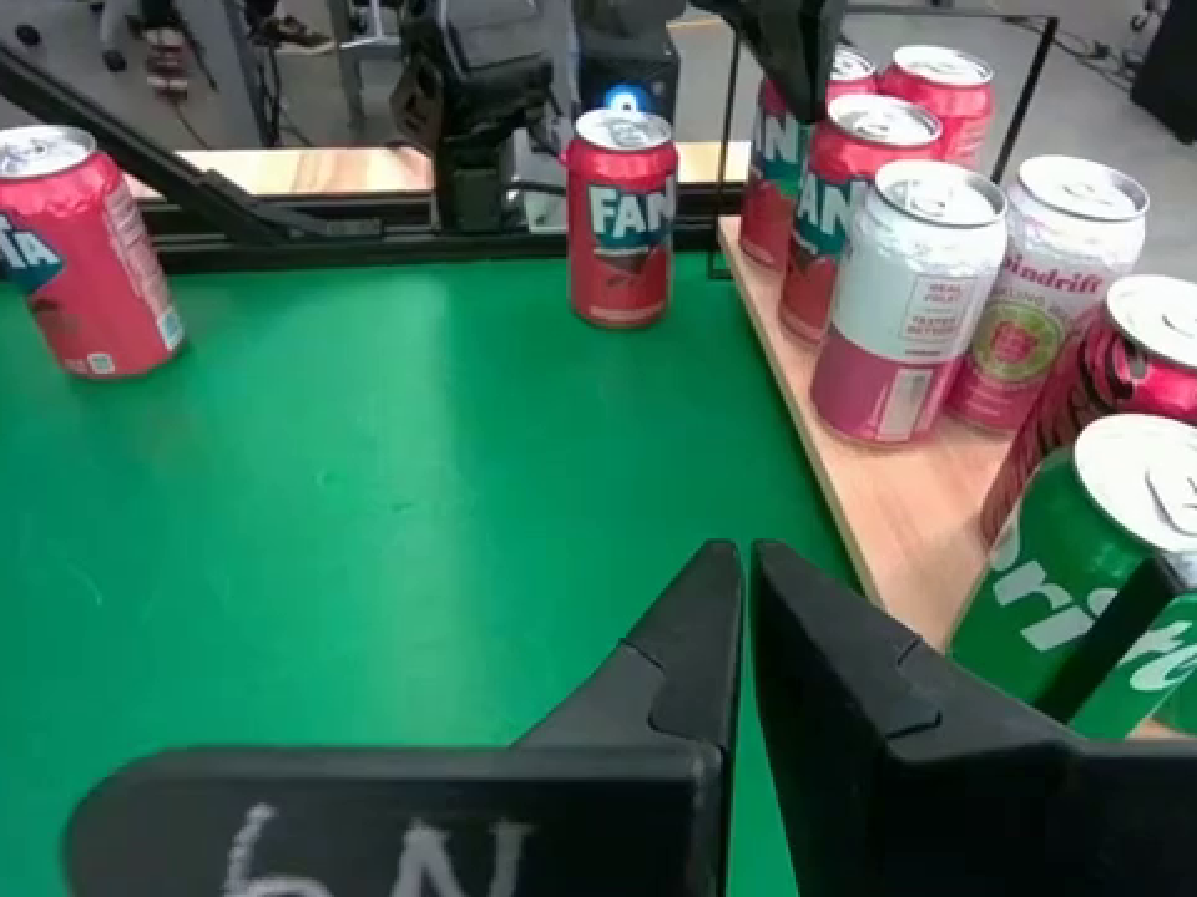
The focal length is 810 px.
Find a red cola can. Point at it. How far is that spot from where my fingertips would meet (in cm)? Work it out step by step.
Where the fingertips would meet: pixel (758, 579), depth: about 10.9 cm
Red cola can: pixel (622, 163), depth: about 44.3 cm
Ahead = object depth - fingertip depth = 44.3 - 10.9 = 33.4 cm
Right of the fingertips: about -4.2 cm
Down from the fingertips: about -17.1 cm
Distance = sqrt(ahead^2 + right^2 + down^2) = sqrt(33.4^2 + (-4.2)^2 + (-17.1)^2) = 37.8 cm
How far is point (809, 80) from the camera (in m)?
0.379
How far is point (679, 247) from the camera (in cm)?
59.1
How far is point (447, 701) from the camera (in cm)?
33.0
